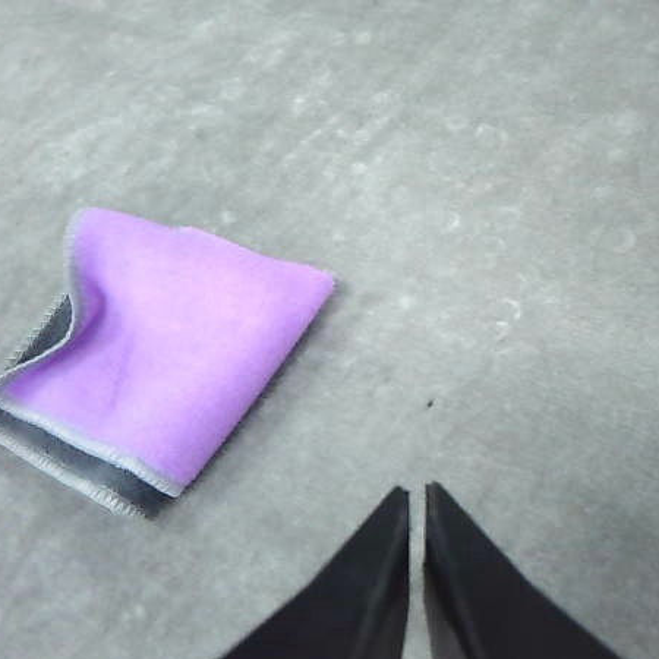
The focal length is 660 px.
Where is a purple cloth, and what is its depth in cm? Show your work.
Location: (183, 322)
Edge pixels: (99, 458), (212, 234)
Apparent size = sqrt((212 - 99)**2 + (458 - 234)**2) = 251 px
True size ~ 11.8 cm
Distance = focal length * true size / apparent size = 660 * 11.8 / 251 = 31.0 cm
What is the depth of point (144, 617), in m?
0.257
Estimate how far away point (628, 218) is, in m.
0.311
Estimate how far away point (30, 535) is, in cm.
28.7
